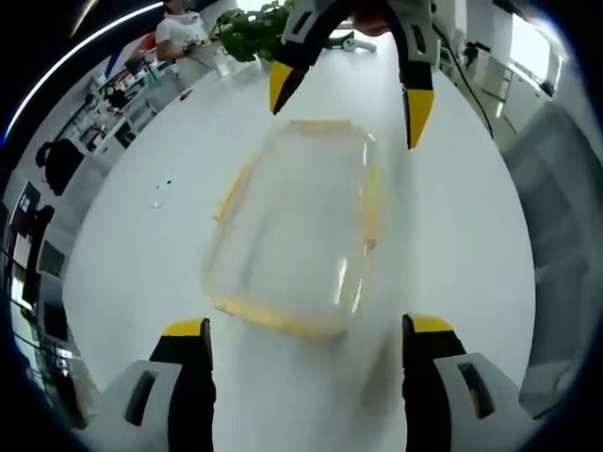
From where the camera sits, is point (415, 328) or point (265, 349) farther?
point (265, 349)

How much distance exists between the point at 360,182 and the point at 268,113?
25.0 centimetres

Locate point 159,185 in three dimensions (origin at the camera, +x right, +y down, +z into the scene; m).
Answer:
(-0.288, -0.080, 0.308)

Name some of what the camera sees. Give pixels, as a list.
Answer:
- white table (131, 274)
- clear plastic food container (293, 226)
- potted plant (251, 24)
- seated person (179, 27)

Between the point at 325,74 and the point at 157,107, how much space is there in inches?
105.84

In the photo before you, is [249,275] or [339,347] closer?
[339,347]

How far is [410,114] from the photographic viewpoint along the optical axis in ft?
0.371

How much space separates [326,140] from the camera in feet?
0.878

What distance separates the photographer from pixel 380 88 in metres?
0.335

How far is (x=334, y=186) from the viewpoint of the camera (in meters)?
0.224

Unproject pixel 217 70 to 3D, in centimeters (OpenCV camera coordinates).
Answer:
(-39.3, -68.8, 60.8)

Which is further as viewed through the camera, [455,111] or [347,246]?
[455,111]

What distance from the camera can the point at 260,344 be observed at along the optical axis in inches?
6.17

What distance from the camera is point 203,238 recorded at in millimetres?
224

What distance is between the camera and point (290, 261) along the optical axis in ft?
0.628

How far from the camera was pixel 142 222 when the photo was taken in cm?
27.0

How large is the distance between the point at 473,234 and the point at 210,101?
0.698 metres

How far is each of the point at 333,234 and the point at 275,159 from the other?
14.0 cm
